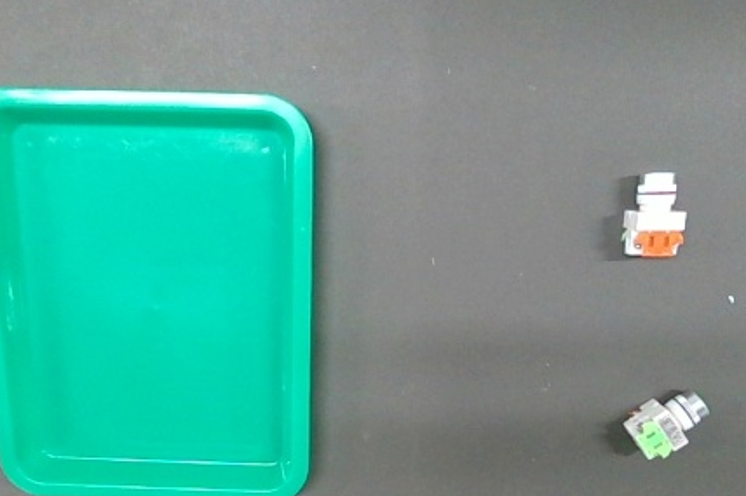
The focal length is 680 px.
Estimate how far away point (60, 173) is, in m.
0.533
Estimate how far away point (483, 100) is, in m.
0.517
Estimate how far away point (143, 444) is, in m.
0.595
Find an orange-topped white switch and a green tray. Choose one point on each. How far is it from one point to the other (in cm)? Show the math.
Orange-topped white switch: pixel (652, 227), depth: about 51.3 cm
Green tray: pixel (142, 218), depth: about 54.3 cm
Difference across the image: about 39.8 cm
Depth difference = 54.3 - 51.3 = 3.0 cm
Straight-line distance = sqrt(difference across the image^2 + depth difference^2) = sqrt(39.8^2 + 3.0^2) = 39.9 cm
